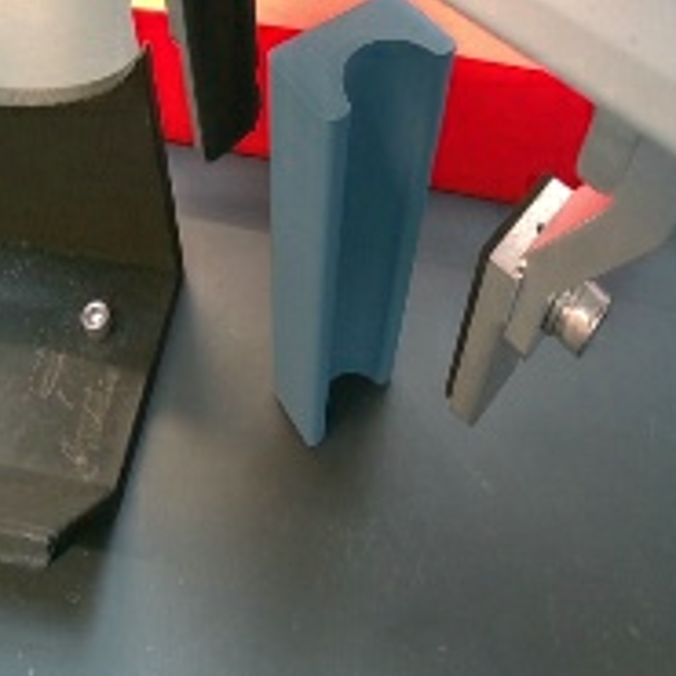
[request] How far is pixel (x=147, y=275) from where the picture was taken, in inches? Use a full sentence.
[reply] Along the camera's viewing axis, pixel (x=147, y=275) is 8.4 inches out.
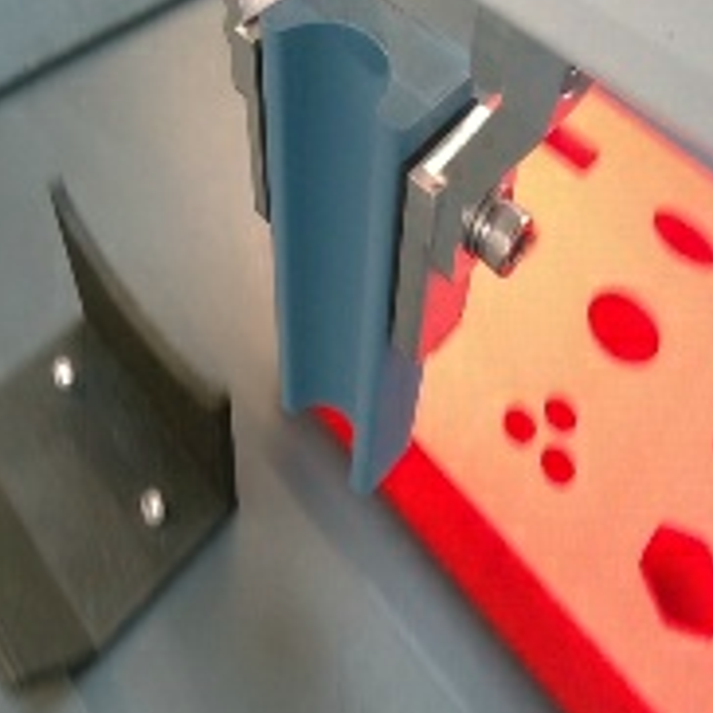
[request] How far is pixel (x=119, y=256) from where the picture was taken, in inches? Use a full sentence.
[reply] Along the camera's viewing axis, pixel (x=119, y=256) is 13.8 inches out.
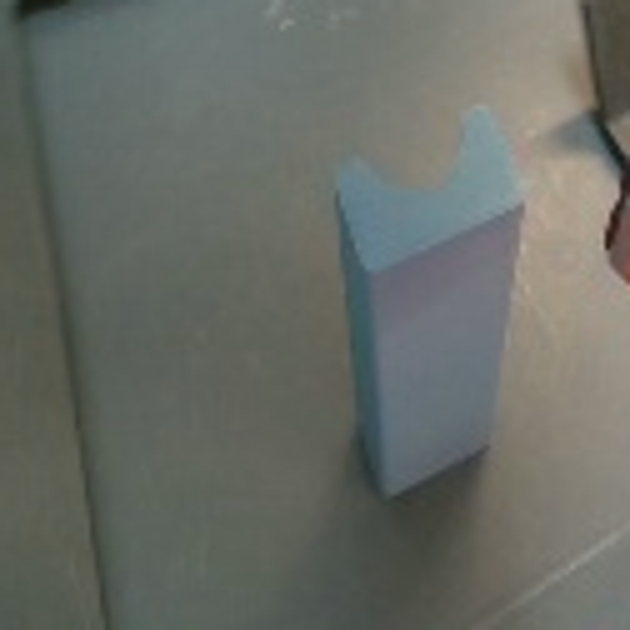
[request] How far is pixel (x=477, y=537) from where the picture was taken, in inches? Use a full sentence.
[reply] Along the camera's viewing axis, pixel (x=477, y=537) is 9.5 inches out.
